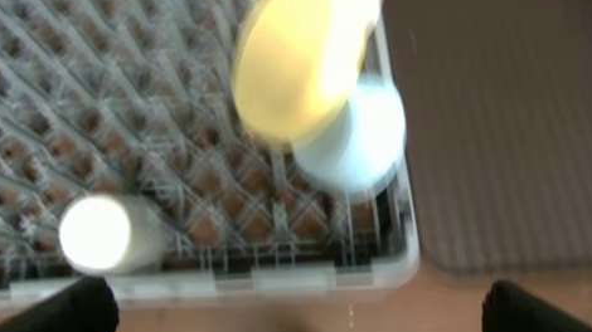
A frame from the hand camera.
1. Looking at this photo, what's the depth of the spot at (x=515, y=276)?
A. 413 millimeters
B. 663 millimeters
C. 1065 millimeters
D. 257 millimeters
A
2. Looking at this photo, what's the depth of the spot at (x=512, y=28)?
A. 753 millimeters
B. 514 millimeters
B
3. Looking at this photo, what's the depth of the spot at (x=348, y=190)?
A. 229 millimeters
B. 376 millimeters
B
